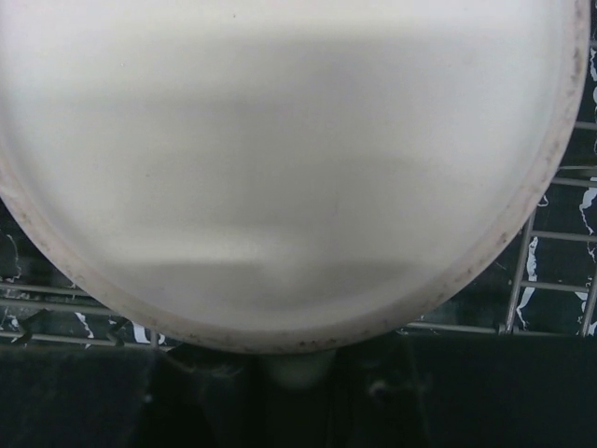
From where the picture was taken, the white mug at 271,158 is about seven centimetres away.
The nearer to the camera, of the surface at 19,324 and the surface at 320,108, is the surface at 320,108.
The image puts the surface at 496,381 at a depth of three centimetres.
